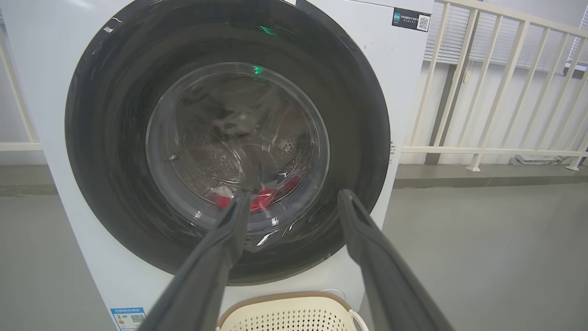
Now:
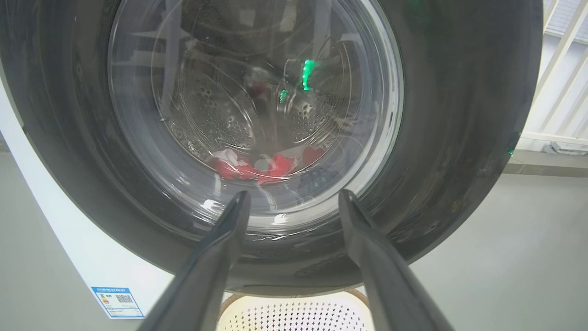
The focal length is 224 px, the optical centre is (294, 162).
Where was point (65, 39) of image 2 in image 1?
[114, 120]
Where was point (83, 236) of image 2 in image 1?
[109, 262]
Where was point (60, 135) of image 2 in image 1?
[106, 183]
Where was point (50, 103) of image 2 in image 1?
[102, 162]
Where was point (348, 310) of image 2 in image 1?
[331, 314]
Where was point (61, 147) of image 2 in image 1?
[106, 192]
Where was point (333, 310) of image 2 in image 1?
[318, 316]
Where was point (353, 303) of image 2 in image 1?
[334, 308]
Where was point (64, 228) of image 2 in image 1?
[94, 256]
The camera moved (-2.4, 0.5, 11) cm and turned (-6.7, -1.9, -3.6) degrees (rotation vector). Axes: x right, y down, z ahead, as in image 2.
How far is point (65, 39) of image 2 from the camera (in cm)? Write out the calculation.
Match in image 1: (114, 120)
Lens distortion: too large to triangulate
Depth ≈ 19.2 cm
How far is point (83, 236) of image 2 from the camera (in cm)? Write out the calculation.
Match in image 1: (109, 262)
Lens distortion: too large to triangulate
Depth ≈ 32.0 cm
